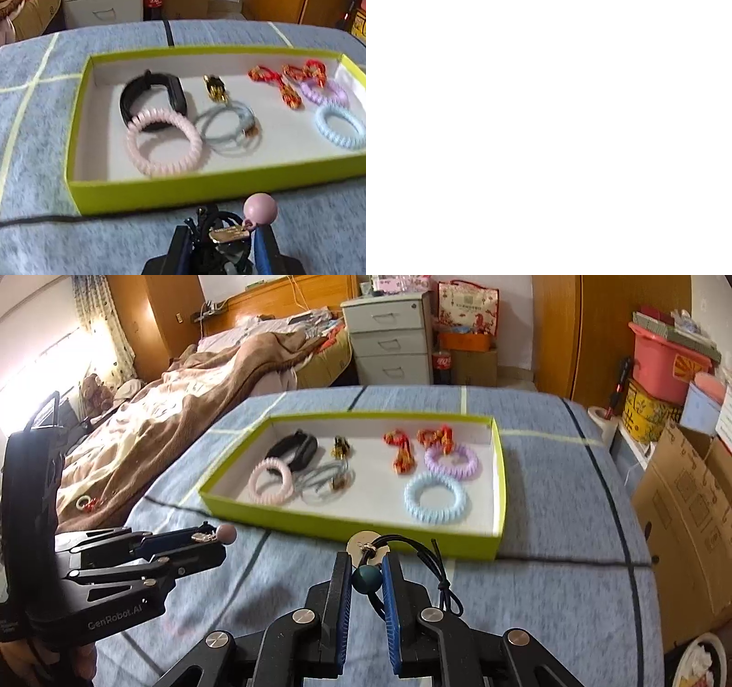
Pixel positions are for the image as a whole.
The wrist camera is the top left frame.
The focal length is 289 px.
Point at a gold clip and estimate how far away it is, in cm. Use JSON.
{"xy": [216, 88], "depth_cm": 25.2}
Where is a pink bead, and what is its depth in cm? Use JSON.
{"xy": [260, 209], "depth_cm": 12.3}
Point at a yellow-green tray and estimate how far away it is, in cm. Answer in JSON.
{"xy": [226, 182], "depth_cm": 17.2}
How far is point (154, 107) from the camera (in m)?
0.243
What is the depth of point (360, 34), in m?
0.976
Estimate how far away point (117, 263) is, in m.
0.152
